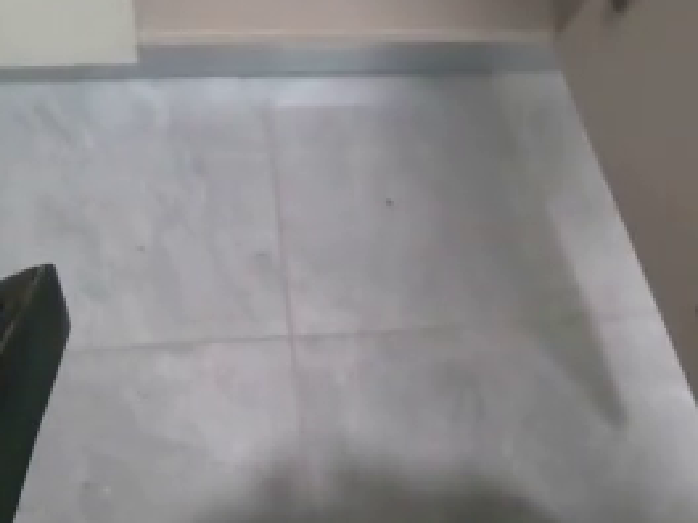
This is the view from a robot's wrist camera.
What distance is point column 273, row 162 from the camera at?
Answer: About 86.0 centimeters from the camera.
Can you tell how far point column 91, row 265 is from the camera?
Answer: It's about 79.0 centimeters away.
need distance point column 667, row 394 to point column 257, row 273
Answer: I get 43.3 centimeters.
How far away from the viewer does point column 25, row 62 sit?
Answer: Depth: 72.5 centimeters.
